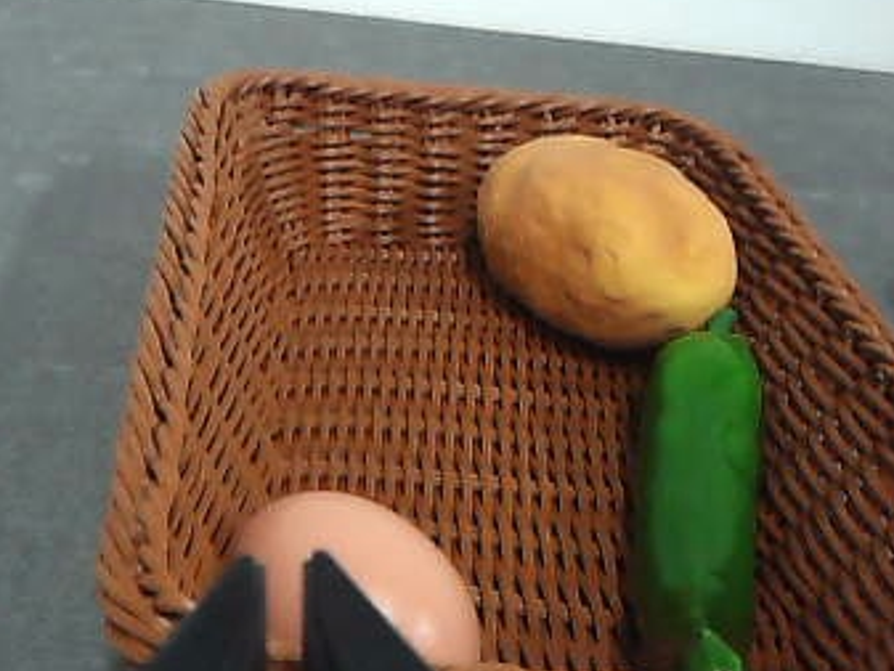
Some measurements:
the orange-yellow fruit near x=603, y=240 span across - 6 centimetres
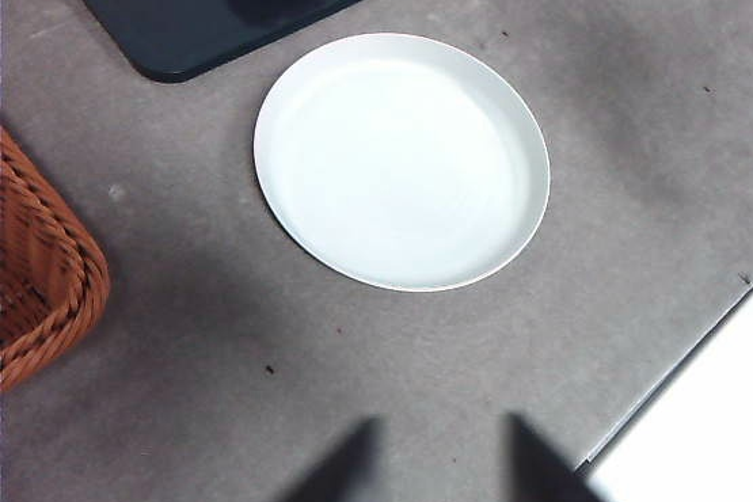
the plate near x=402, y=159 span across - 19 centimetres
